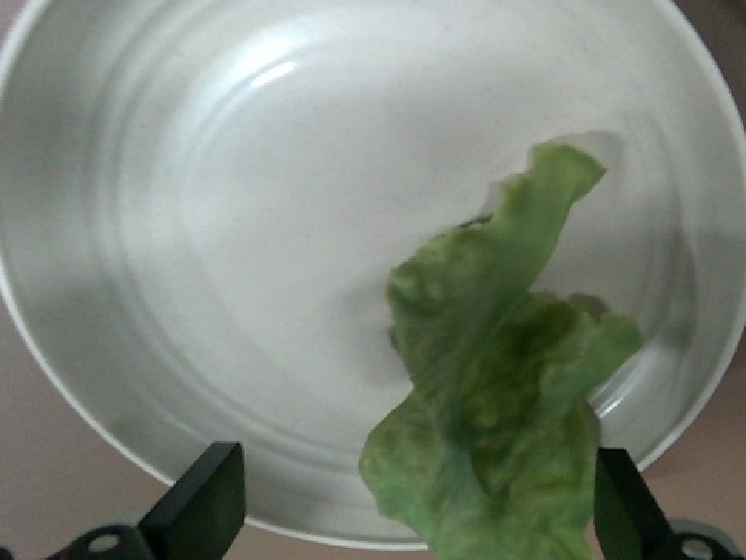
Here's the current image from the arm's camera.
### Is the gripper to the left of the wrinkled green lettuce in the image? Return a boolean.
True

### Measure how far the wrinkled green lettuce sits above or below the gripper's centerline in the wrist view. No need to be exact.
About 6 mm up.

